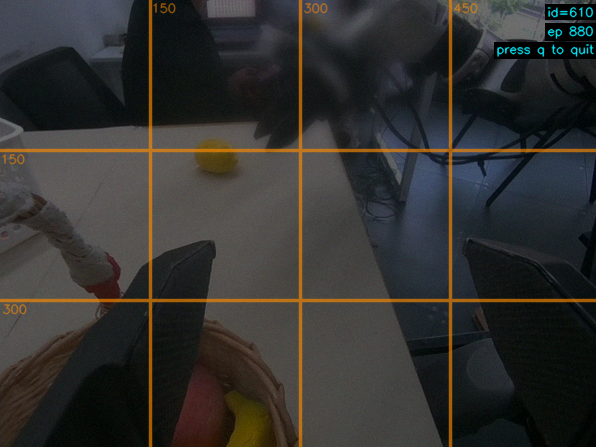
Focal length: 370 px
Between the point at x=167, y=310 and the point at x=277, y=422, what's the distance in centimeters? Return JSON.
{"answer_cm": 17.7}

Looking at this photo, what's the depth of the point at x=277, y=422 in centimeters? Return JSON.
{"answer_cm": 21.3}

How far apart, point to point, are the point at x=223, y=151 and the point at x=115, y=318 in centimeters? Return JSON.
{"answer_cm": 52.9}

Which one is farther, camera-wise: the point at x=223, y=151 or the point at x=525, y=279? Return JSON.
{"answer": "point at x=223, y=151"}

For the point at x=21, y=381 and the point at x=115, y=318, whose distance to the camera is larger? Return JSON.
{"answer": "point at x=21, y=381"}

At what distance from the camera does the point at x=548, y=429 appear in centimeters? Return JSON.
{"answer_cm": 6.7}

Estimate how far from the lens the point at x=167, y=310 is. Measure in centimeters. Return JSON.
{"answer_cm": 6.7}

